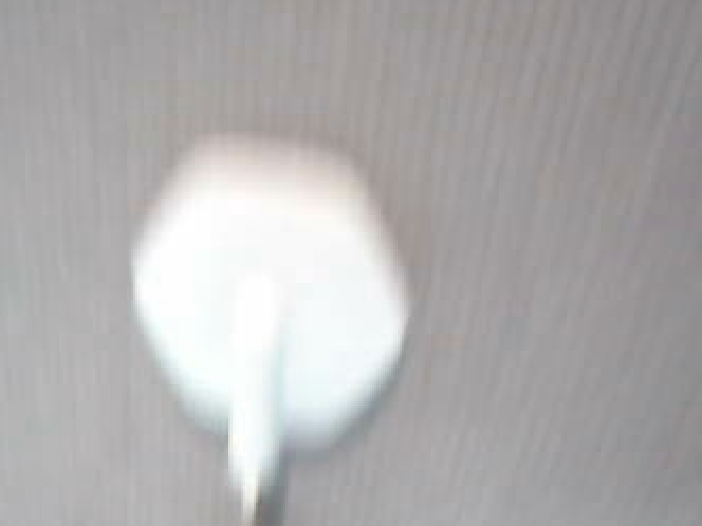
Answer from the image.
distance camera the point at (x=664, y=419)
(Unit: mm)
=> ~108 mm
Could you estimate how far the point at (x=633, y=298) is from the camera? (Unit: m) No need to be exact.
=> ~0.10 m
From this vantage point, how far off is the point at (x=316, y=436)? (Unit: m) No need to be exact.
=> ~0.12 m
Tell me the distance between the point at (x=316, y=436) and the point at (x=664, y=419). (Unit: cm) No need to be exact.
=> ~4 cm
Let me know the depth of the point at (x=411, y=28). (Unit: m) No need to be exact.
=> ~0.10 m
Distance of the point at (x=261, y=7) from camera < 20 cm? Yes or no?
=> Yes
